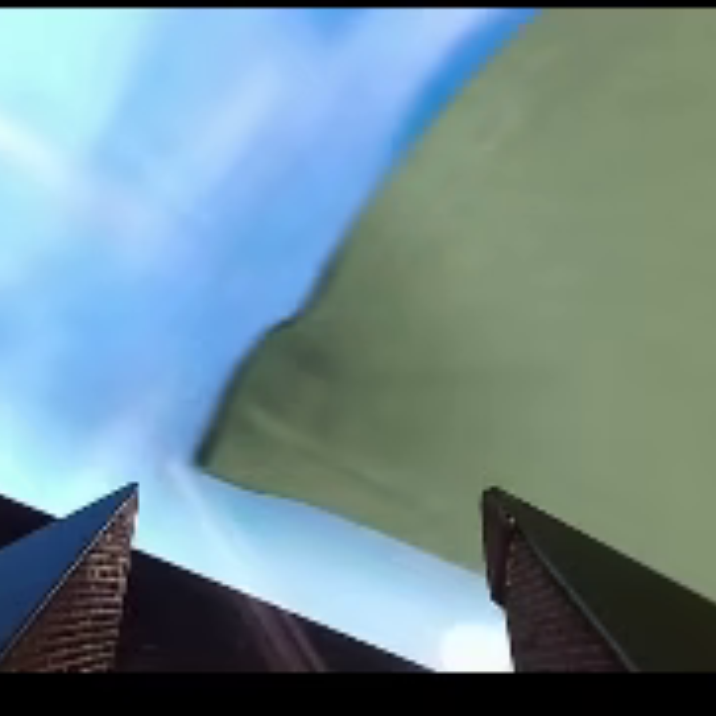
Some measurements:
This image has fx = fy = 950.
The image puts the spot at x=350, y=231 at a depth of 22 cm.
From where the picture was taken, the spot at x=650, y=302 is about 28 cm away.
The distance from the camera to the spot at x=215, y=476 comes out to 23 cm.
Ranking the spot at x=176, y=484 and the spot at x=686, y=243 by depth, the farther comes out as the spot at x=686, y=243.
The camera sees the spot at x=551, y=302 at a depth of 26 cm.
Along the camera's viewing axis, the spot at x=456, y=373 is 25 cm out.
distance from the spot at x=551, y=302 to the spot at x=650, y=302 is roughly 4 cm
